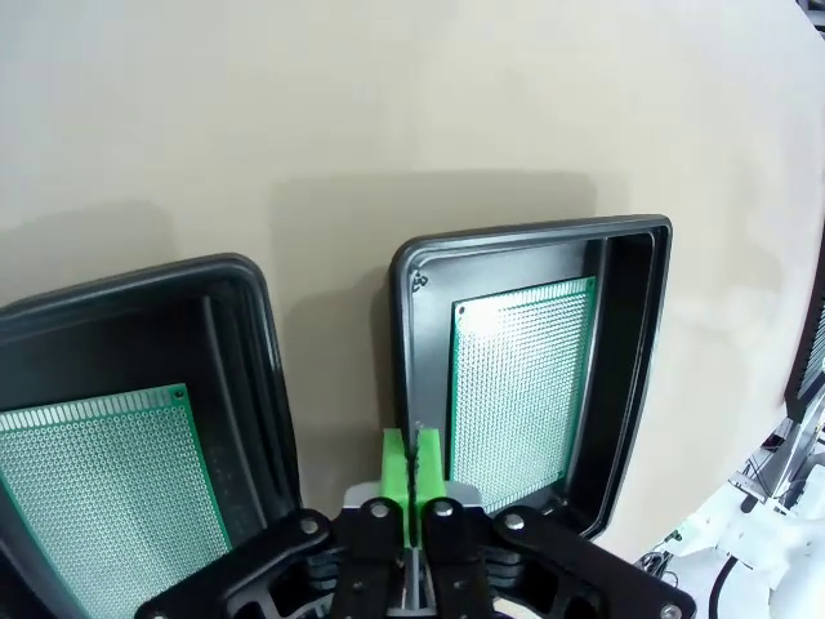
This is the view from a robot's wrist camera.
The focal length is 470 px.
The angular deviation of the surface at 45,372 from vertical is 83 degrees.
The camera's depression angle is 56 degrees.
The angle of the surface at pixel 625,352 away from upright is 14 degrees.
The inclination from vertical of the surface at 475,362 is 88 degrees.
